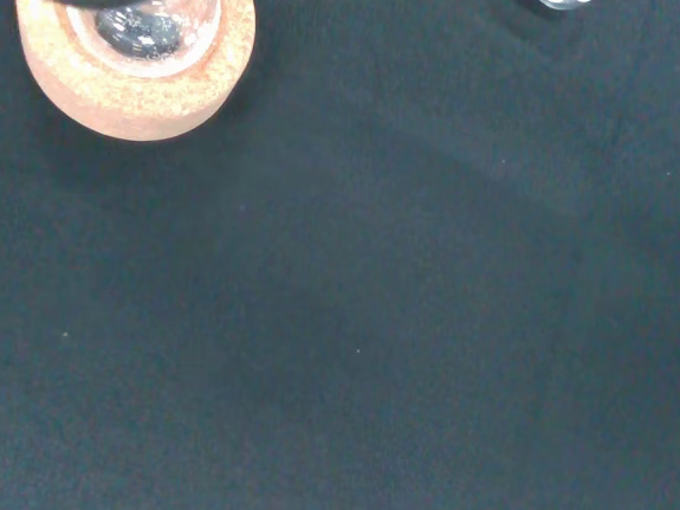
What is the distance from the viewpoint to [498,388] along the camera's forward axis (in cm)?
31.3

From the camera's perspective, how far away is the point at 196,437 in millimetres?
266

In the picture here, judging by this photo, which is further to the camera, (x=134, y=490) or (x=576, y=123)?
(x=576, y=123)

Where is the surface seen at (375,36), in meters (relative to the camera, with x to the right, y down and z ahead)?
(0.015, -0.094, 0.310)

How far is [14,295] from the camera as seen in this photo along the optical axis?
249 mm

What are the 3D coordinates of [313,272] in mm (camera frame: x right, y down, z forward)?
(-10, 7, 289)

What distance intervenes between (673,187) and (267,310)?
21.6 centimetres

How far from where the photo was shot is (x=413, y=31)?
31.7cm

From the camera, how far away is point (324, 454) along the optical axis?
0.926 ft

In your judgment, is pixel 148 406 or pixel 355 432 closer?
pixel 148 406

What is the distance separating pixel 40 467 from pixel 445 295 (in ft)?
0.552

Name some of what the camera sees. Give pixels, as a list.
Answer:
- cork ring (131, 56)

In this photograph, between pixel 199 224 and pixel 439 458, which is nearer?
pixel 199 224

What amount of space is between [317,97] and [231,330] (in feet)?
0.334

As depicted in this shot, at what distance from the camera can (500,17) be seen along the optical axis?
33.4 centimetres

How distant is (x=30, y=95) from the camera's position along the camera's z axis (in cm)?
25.8

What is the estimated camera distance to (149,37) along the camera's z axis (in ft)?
0.785
